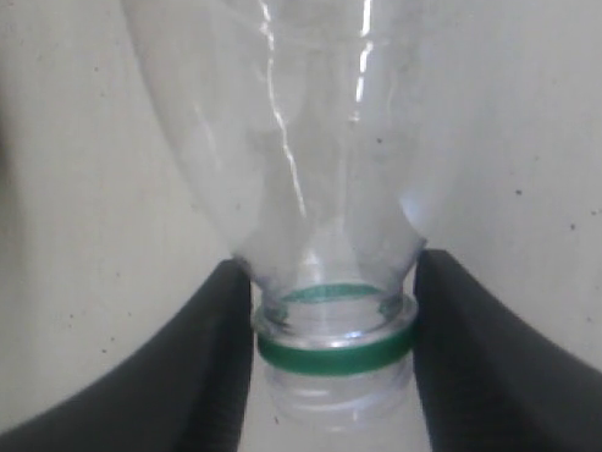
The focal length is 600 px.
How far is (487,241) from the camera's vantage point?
130 mm

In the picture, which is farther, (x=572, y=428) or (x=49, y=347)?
(x=49, y=347)

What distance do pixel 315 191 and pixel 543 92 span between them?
55 mm

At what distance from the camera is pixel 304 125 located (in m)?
0.142

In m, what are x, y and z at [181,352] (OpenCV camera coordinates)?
(-0.017, 0.018, 0.090)

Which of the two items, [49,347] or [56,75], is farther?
[49,347]

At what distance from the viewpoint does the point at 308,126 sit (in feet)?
0.466

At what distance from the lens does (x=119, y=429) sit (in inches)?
2.80

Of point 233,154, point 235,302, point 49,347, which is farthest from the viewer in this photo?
point 49,347

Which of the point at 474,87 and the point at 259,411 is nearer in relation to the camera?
the point at 474,87

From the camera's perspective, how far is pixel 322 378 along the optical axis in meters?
0.112

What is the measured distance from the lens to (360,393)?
114 mm

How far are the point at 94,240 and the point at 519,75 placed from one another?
13.5cm

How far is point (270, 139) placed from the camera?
14.8 cm

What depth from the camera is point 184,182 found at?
16.8 centimetres

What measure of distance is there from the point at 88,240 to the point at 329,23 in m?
0.106

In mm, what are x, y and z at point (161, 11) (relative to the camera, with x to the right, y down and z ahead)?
(-37, -57, 158)

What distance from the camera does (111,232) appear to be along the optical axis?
18.8 cm

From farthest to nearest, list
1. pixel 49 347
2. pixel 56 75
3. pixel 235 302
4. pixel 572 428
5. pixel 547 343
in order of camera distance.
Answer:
pixel 49 347 > pixel 56 75 > pixel 235 302 > pixel 547 343 > pixel 572 428

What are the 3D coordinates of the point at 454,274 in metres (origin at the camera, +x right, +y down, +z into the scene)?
(0.028, 0.009, 0.111)

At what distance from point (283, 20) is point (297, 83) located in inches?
0.59

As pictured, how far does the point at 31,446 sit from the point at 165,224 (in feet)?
0.364

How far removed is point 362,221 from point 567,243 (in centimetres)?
4.4
